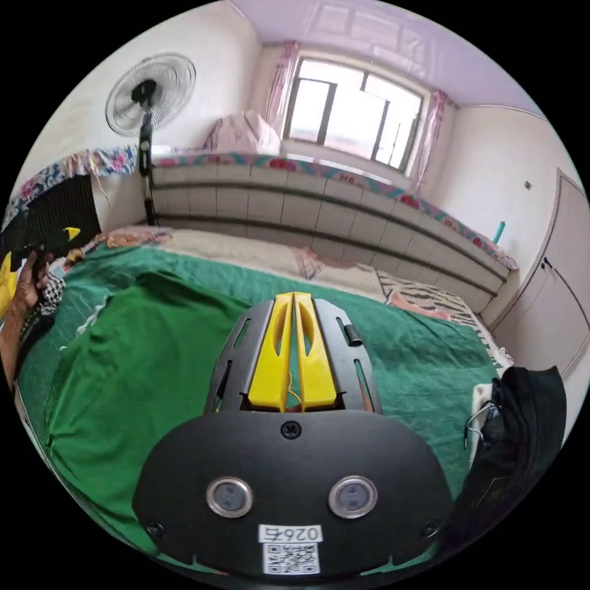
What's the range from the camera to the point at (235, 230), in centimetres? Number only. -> 144.2
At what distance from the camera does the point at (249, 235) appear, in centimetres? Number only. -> 146.3
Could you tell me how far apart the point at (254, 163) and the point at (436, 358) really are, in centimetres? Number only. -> 161.4
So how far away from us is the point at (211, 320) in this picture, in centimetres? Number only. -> 44.2
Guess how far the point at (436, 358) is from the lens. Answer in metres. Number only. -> 0.483
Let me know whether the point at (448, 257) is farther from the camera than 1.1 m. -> Yes
